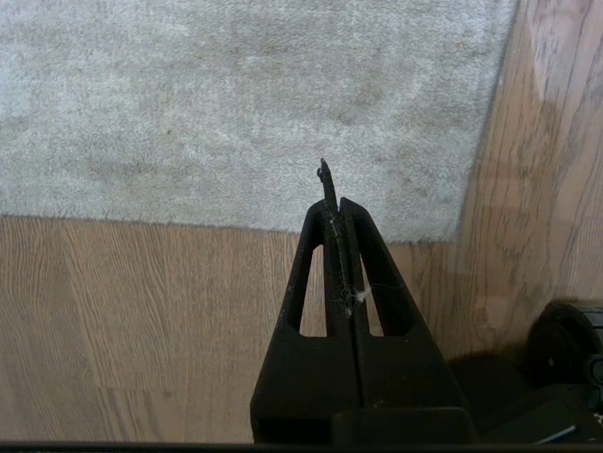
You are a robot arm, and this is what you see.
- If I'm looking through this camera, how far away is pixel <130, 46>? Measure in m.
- Around 0.410 m.
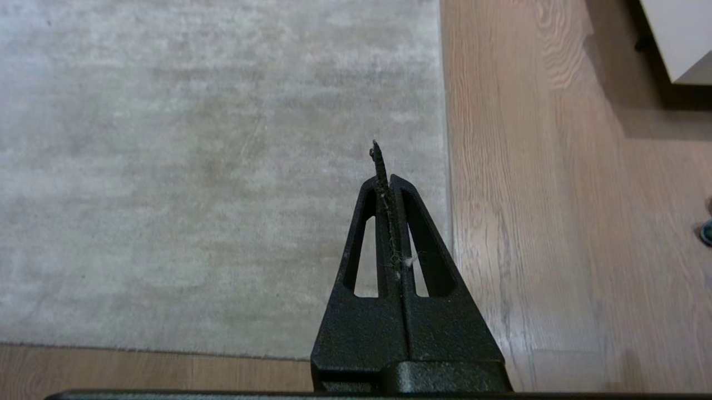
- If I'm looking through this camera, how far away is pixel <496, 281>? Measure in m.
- Around 0.714 m.
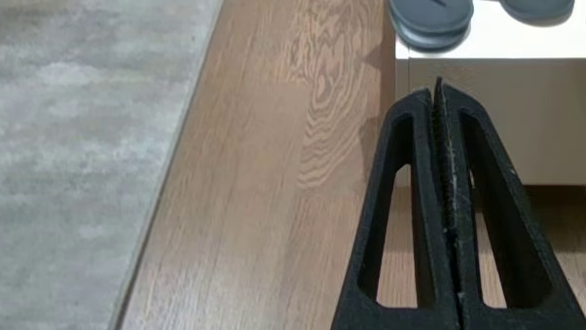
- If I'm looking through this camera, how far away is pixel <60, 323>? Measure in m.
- Around 1.134 m.
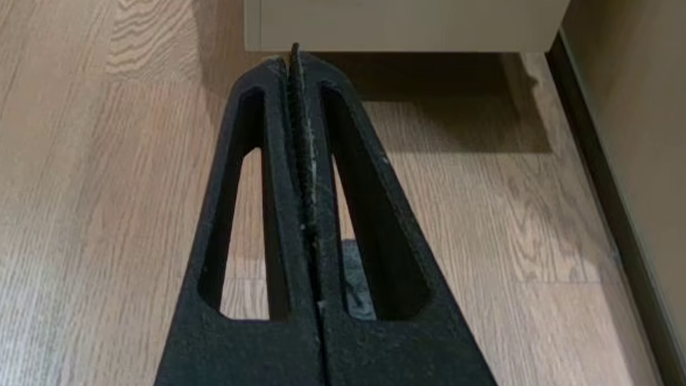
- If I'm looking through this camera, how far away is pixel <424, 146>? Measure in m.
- Around 0.999 m.
